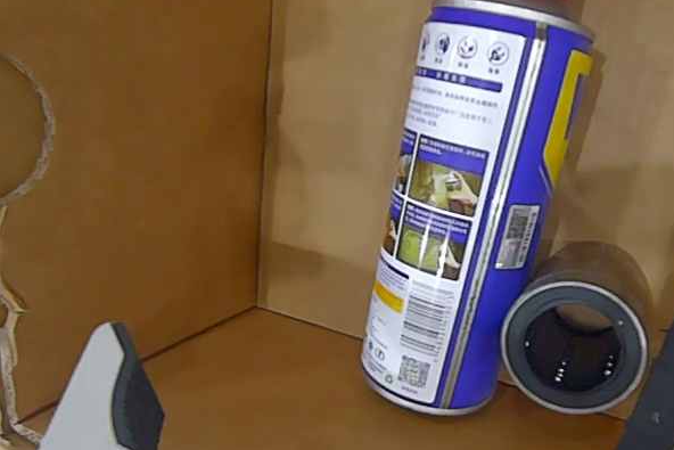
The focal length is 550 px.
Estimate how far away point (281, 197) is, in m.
0.299
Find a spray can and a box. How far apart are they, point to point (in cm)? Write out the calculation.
Spray can: pixel (479, 191), depth ≈ 19.4 cm
Box: pixel (105, 56), depth ≈ 19.3 cm
Difference across the image ≈ 14.4 cm
Depth difference = 19.4 − 19.3 = 0.1 cm
Distance = √(difference across the image² + depth difference²) = √(14.4² + 0.1²) = 14.4 cm
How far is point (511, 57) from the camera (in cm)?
17.7
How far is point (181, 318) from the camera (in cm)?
26.5
